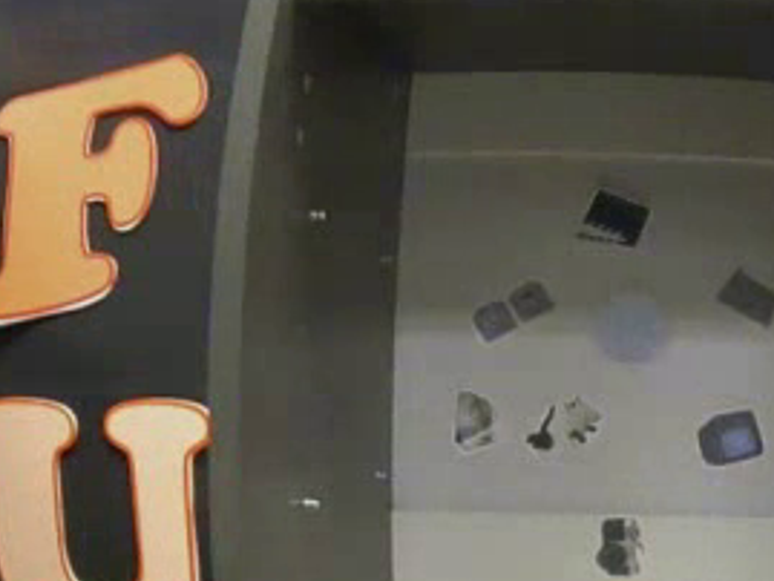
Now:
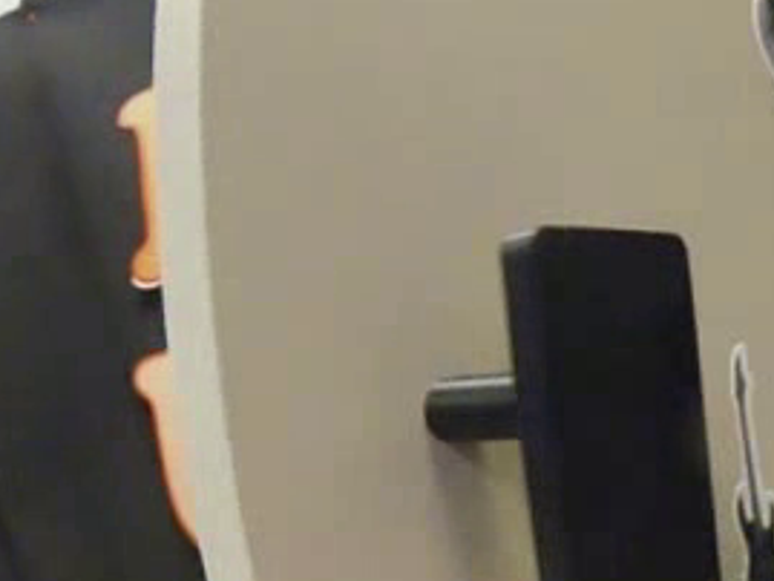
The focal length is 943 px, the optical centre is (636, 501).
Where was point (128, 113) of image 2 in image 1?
[15, 111]
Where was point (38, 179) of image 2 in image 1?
out of view
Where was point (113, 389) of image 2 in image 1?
out of view
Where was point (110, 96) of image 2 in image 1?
out of view
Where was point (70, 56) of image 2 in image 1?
out of view
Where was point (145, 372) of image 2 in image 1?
out of view
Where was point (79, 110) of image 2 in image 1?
out of view
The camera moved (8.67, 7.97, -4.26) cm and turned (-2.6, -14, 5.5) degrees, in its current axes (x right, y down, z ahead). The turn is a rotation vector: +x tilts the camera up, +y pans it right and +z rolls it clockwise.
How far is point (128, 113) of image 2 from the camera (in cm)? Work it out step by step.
In image 1: (15, 111)
Lens distortion: too large to triangulate
Depth: about 89.3 cm
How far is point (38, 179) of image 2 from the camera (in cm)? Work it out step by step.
In image 1: out of view, so can't triangulate
Depth: about 91.7 cm
